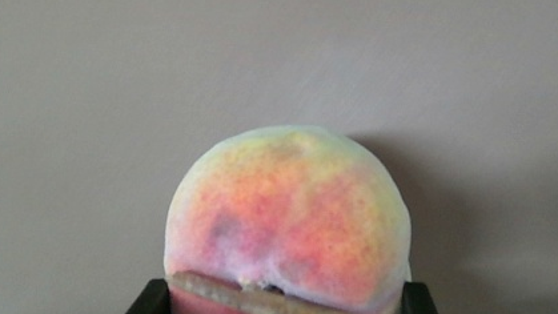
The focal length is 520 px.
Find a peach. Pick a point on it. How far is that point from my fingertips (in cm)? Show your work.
Where the fingertips would meet: pixel (291, 303), depth ≈ 16.4 cm
Peach: pixel (290, 210), depth ≈ 13.8 cm
Forward = object depth − fingertip depth = 13.8 − 16.4 = -2.6 cm
Right of the fingertips ≈ 0.2 cm
Down from the fingertips ≈ -3.4 cm
Straight-line distance = √(forward² + right² + down²) = √((-2.6)² + 0.2² + (-3.4)²) = 4.3 cm
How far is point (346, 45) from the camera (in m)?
0.208
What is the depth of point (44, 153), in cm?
25.8
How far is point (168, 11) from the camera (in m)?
0.237
